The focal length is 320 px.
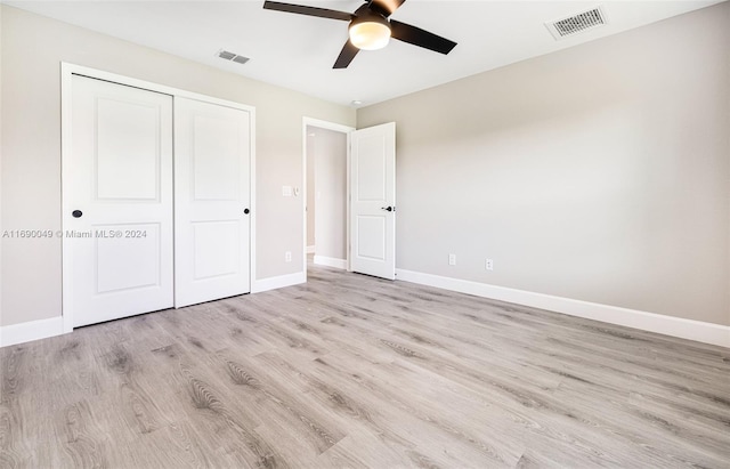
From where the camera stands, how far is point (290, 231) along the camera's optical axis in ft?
13.8

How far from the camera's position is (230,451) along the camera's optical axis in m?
1.35

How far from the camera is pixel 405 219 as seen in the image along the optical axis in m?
4.44

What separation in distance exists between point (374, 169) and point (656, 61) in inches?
119

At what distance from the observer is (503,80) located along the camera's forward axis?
345 cm

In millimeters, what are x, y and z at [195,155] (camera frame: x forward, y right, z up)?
(3330, -1743, 810)

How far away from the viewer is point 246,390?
5.90ft

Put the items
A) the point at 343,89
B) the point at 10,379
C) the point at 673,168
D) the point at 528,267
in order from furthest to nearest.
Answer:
the point at 343,89
the point at 528,267
the point at 673,168
the point at 10,379

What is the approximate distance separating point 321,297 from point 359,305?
54 centimetres

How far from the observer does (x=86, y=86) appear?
106 inches

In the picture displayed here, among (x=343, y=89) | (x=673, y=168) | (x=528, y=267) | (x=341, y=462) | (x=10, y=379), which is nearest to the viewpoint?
(x=341, y=462)

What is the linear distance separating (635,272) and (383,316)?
2.19m

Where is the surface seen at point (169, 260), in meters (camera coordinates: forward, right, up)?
(3.21, -1.94, -0.26)

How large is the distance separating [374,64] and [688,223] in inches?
121

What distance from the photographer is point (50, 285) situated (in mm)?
2566

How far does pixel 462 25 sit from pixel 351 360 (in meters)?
2.75

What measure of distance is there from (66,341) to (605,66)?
4944 millimetres

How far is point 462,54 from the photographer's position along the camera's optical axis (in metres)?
3.16

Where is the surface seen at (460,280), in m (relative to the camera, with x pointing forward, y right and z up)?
(3.89, 1.15, -0.55)

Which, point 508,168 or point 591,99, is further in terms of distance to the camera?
point 508,168

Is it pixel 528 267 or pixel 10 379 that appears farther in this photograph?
pixel 528 267

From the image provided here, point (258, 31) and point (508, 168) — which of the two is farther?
point (508, 168)

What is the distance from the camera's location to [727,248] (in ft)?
7.87
